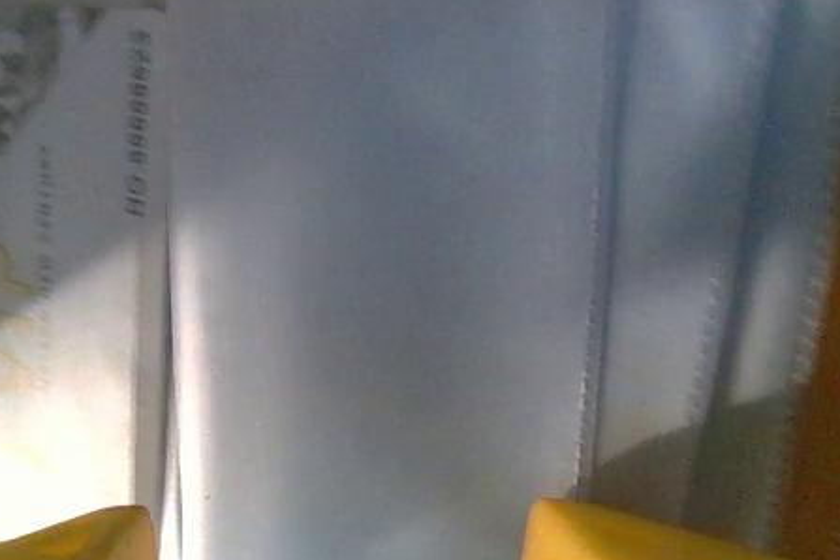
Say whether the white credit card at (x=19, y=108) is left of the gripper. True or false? true
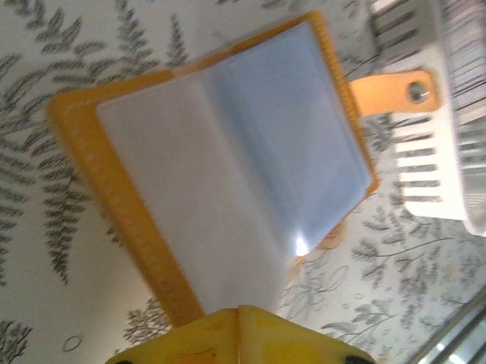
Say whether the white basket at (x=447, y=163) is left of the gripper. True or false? false
